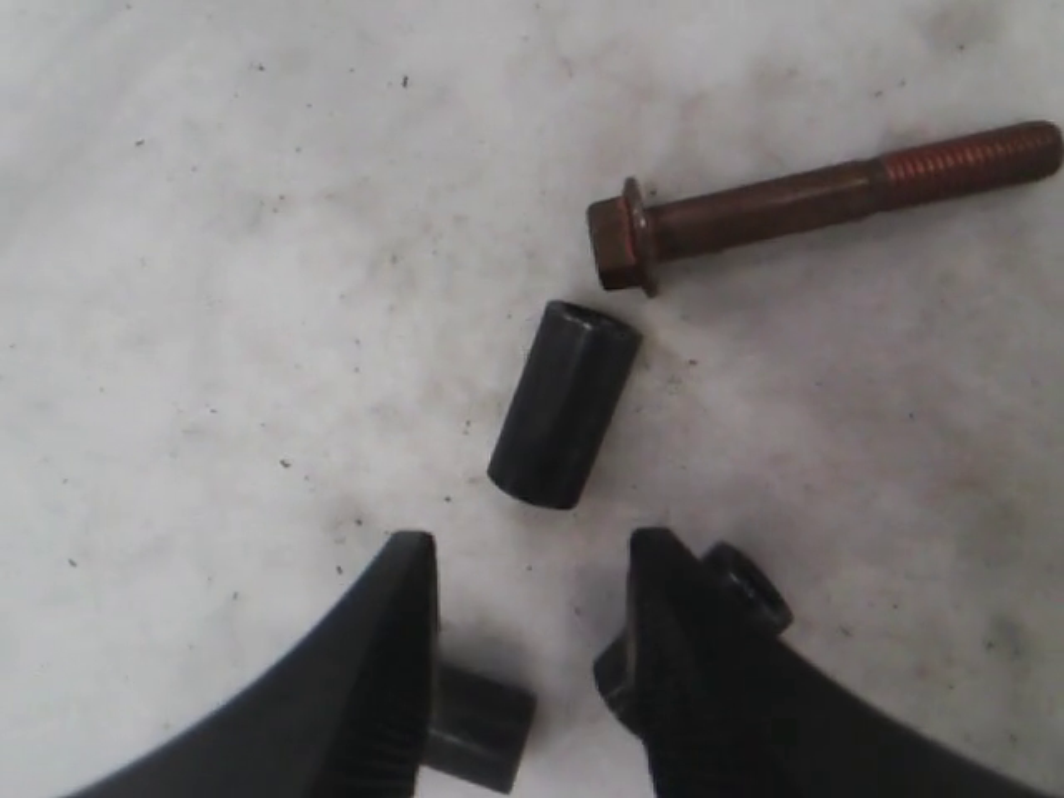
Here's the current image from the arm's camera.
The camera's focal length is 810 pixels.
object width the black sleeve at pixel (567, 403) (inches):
0.7
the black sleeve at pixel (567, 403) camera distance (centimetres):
13.6
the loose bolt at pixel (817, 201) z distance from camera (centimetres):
13.0
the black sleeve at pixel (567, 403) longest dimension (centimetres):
3.5
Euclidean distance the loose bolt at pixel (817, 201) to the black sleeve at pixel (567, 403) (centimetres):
5.2
